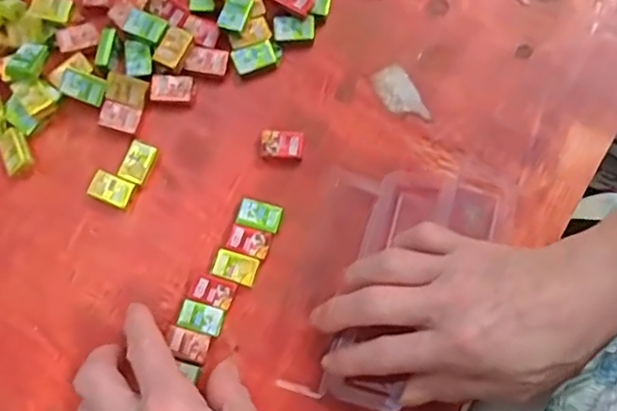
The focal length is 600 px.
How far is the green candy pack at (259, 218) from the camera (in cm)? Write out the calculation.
Opposite edges: (237, 210), (281, 221)
Actual size ≈ 2.8 cm
Size in pixels = √((281 - 237)² + (221 - 210)²) = 45 px
Depth = focal length · actual size / size in pixels = 600 · 2.8 / 45 = 37.3 cm
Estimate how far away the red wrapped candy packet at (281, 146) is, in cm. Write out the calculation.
Opposite edges: (258, 143), (303, 146)
Actual size ≈ 2.8 cm
Size in pixels = √((303 - 258)² + (146 - 143)²) = 45 px
Depth = focal length · actual size / size in pixels = 600 · 2.8 / 45 = 37.3 cm
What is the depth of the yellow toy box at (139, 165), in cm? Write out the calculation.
Opposite edges: (146, 143), (128, 181)
Actual size ≈ 2.6 cm
Size in pixels = √((146 - 128)² + (181 - 143)²) = 42 px
Depth = focal length · actual size / size in pixels = 600 · 2.6 / 42 = 37.1 cm
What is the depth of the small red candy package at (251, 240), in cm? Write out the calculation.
Opposite edges: (228, 234), (269, 249)
Actual size ≈ 2.6 cm
Size in pixels = √((269 - 228)² + (249 - 234)²) = 44 px
Depth = focal length · actual size / size in pixels = 600 · 2.6 / 44 = 35.5 cm
